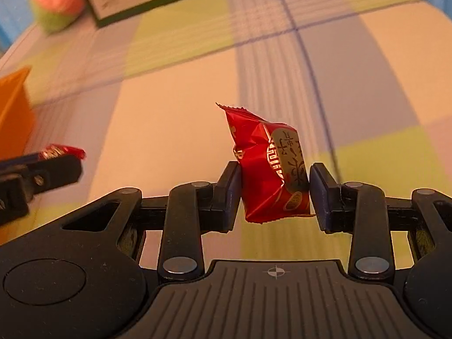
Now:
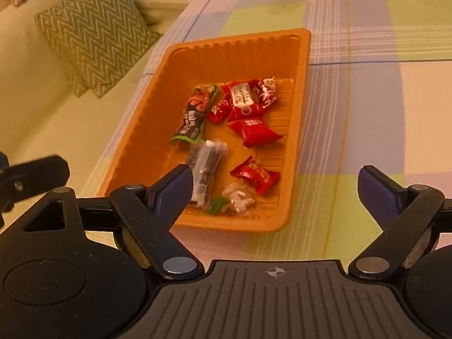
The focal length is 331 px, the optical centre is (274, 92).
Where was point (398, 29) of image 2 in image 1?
[135, 45]
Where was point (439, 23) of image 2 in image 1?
[181, 26]
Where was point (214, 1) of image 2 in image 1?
[14, 55]
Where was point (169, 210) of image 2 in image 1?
on the gripper
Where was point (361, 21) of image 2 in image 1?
[107, 45]
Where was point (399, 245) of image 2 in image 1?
on the gripper
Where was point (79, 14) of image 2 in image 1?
out of view
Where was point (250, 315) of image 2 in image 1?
on the gripper
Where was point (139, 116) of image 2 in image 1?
out of view
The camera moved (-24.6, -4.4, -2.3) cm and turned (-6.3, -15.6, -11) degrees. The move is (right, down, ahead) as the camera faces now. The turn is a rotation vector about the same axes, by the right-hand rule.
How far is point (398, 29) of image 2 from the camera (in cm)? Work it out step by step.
In image 1: (135, 45)
Lens distortion: too large to triangulate
Estimated depth ≈ 48.0 cm
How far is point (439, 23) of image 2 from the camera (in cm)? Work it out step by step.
In image 1: (181, 26)
Lens distortion: too large to triangulate
Estimated depth ≈ 46.9 cm
